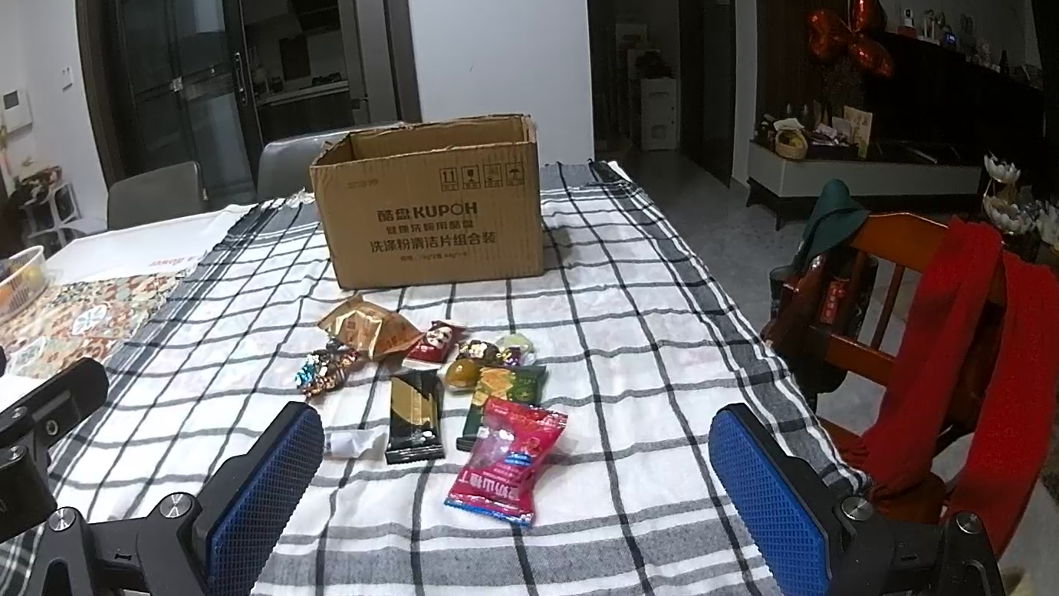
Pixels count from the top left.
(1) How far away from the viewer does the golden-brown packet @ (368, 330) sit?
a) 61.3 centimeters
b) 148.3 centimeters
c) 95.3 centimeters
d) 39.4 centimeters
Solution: d)
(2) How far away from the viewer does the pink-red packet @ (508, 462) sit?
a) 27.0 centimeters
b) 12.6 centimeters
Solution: a)
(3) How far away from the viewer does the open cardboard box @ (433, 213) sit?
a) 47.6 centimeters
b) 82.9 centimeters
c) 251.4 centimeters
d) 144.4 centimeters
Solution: a)
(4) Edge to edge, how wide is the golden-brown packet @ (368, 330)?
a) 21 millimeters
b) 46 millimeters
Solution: b)
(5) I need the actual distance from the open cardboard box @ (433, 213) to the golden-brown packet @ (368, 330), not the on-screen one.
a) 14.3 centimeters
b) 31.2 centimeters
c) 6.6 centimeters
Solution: a)
